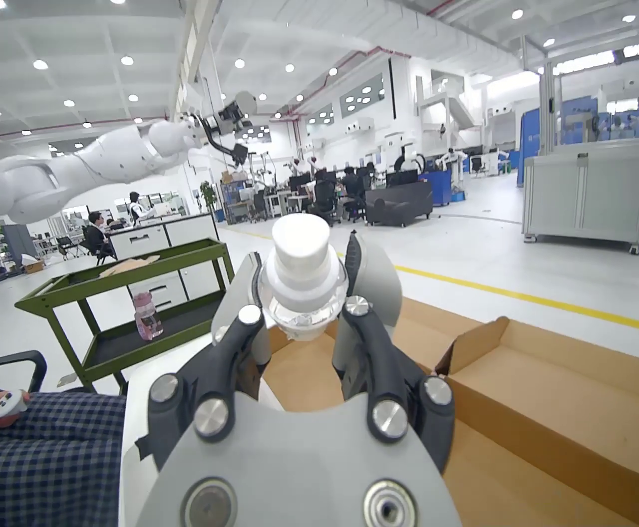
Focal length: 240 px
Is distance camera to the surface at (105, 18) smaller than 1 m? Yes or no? No
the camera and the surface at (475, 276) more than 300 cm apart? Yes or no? No
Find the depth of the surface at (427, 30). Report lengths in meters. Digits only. 3.251
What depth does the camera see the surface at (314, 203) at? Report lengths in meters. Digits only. 4.551
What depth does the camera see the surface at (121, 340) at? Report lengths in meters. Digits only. 1.056
